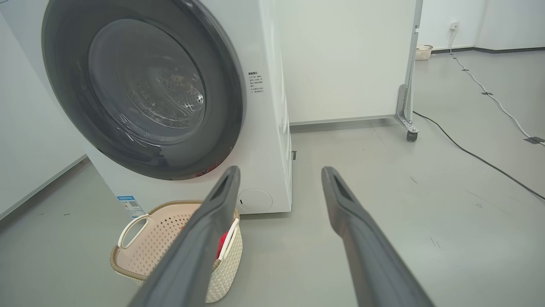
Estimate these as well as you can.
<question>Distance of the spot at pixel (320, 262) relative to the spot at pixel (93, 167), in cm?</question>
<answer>136.9</answer>
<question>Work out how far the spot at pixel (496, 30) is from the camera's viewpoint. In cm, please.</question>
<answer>206.0</answer>
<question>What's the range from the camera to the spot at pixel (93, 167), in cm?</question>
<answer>120.5</answer>
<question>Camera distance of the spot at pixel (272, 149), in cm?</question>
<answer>54.5</answer>
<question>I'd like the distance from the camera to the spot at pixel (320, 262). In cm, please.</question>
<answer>55.2</answer>
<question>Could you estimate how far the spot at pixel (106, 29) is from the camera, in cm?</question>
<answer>43.3</answer>
